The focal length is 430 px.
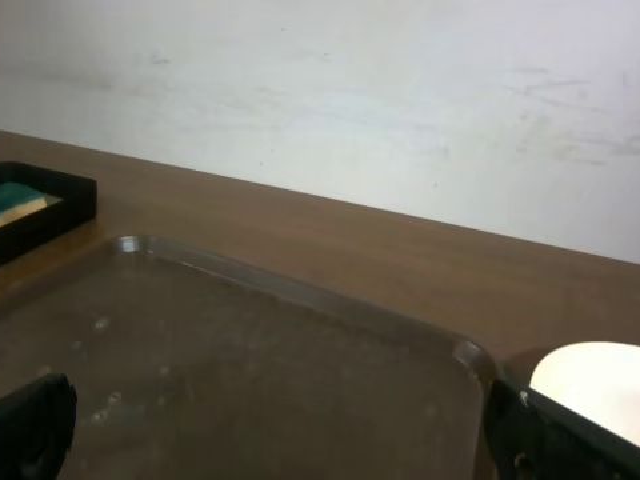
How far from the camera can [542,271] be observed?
0.53 metres

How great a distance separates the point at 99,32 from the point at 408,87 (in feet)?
1.70

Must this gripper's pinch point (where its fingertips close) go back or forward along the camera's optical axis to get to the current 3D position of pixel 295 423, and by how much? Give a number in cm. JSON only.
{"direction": "forward", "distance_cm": 20.3}

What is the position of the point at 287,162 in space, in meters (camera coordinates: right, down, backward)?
(-0.052, -0.121, -0.671)

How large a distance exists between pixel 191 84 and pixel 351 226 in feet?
1.13

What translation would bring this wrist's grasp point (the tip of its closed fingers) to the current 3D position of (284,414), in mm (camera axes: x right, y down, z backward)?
(-16, 88, -209)

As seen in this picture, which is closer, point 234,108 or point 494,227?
point 494,227

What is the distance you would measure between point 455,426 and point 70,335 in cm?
31.0

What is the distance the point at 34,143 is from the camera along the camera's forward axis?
2.610ft

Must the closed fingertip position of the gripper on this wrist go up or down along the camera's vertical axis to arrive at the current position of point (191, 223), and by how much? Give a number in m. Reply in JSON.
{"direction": "up", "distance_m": 0.056}

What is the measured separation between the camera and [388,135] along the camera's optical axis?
605 mm

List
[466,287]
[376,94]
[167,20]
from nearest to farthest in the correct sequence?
[466,287], [376,94], [167,20]

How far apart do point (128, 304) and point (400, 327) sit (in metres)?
0.25

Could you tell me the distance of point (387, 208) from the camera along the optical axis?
2.133 feet

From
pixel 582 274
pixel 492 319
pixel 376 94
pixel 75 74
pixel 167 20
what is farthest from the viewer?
pixel 75 74

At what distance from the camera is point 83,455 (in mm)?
256

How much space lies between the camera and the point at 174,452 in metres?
0.27

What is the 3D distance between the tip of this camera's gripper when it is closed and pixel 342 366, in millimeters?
267

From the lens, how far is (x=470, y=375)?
1.180 feet

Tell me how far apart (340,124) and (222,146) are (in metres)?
0.20

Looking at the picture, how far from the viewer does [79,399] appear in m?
0.29

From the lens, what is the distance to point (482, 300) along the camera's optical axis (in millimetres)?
463

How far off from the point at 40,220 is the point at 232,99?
1.090 feet

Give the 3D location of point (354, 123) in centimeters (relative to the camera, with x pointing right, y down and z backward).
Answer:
(4.6, -16.3, -61.2)

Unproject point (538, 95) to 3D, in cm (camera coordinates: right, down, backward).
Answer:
(25.3, -16.9, -52.8)

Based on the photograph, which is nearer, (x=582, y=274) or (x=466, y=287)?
(x=466, y=287)

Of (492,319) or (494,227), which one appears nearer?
(492,319)
